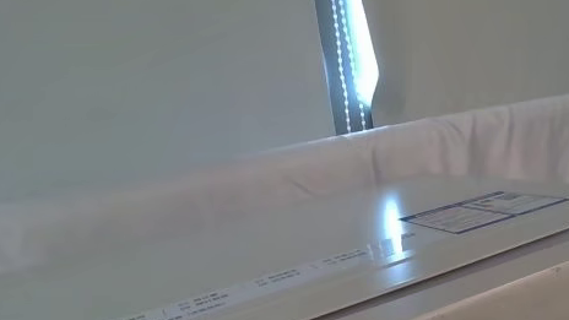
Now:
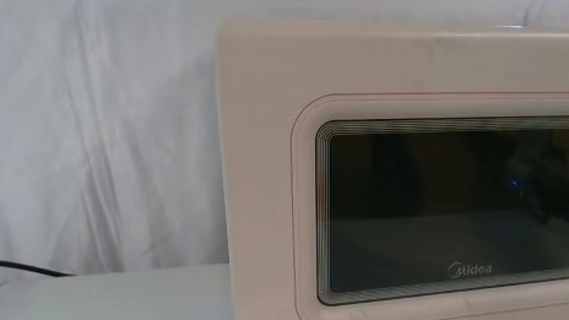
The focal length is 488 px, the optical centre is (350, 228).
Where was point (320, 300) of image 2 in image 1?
out of view
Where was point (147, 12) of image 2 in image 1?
out of view
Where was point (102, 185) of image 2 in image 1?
out of view
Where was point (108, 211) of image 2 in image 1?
out of view
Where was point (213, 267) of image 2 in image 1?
out of view
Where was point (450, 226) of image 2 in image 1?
out of view
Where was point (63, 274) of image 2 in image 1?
out of view
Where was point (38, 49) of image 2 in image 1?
out of view
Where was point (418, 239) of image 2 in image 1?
out of view
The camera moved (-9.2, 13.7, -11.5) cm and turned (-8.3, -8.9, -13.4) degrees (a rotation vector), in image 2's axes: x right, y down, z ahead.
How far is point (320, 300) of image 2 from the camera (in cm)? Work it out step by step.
Match in image 1: out of view, so can't triangulate
Estimated depth ≈ 33.2 cm
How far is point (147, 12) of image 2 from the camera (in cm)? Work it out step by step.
Match in image 1: out of view, so can't triangulate
Estimated depth ≈ 52.6 cm
